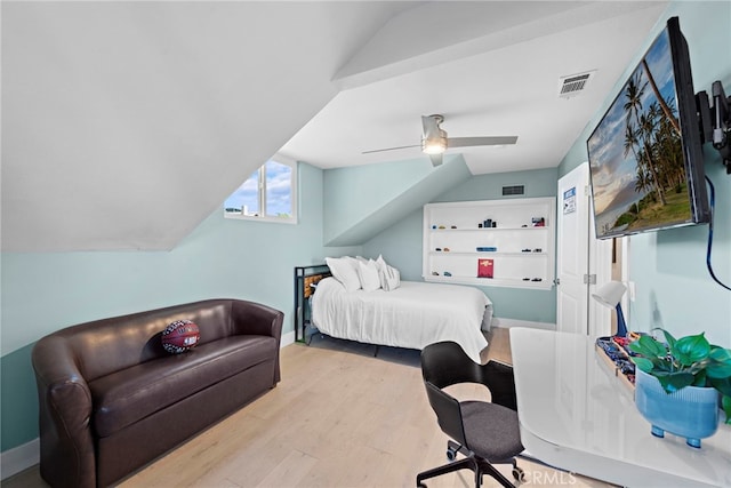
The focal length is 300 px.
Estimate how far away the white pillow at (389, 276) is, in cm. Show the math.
Edges: (386, 264), (386, 290)
Real span ≈ 37.8 cm
Apparent span = 290 − 264 = 26 px
Distance from the camera = focal length × real span ÷ apparent span = 300 × 37.8 ÷ 26 = 436.2 cm
